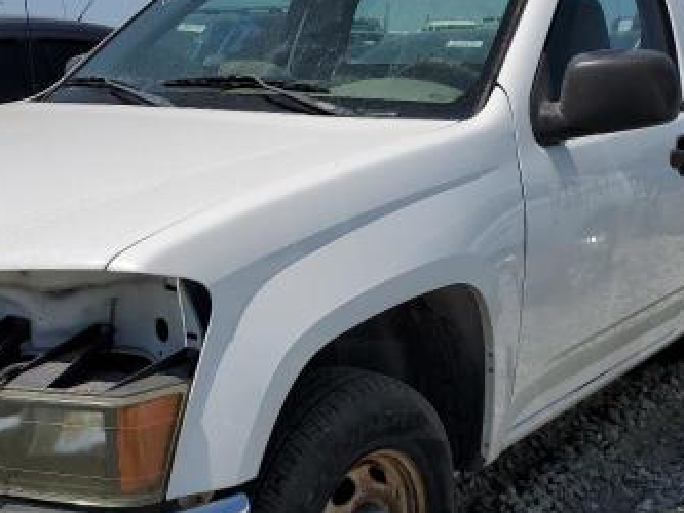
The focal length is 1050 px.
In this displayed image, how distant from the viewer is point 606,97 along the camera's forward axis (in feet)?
8.98

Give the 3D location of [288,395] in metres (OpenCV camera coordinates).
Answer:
(-0.11, 0.28, 2.12)

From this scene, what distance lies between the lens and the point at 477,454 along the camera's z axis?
2.78 meters

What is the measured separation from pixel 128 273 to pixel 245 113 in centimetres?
108

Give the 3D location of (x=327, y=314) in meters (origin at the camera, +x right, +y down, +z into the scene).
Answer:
(-0.03, 0.12, 2.06)

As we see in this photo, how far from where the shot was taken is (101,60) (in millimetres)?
3542

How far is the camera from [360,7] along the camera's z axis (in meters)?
3.19

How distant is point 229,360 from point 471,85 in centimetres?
124

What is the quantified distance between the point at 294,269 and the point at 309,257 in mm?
51

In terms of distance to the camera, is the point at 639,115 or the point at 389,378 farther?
the point at 639,115

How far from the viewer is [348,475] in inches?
88.2

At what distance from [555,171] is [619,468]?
1554 mm

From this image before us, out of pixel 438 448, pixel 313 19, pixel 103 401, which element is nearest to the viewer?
pixel 103 401

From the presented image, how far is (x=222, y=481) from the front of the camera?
6.04ft

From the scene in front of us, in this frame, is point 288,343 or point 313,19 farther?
point 313,19

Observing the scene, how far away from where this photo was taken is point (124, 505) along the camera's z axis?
1.76 meters

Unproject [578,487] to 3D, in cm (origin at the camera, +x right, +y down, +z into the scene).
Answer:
(83, 81, 374)

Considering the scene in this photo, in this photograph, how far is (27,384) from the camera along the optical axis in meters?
1.79

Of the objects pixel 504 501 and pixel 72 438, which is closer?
pixel 72 438

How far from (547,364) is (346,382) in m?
0.88

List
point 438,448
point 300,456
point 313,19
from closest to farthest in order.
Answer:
1. point 300,456
2. point 438,448
3. point 313,19

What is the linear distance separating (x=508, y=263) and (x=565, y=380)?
65 centimetres

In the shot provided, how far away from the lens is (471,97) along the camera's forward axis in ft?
9.01
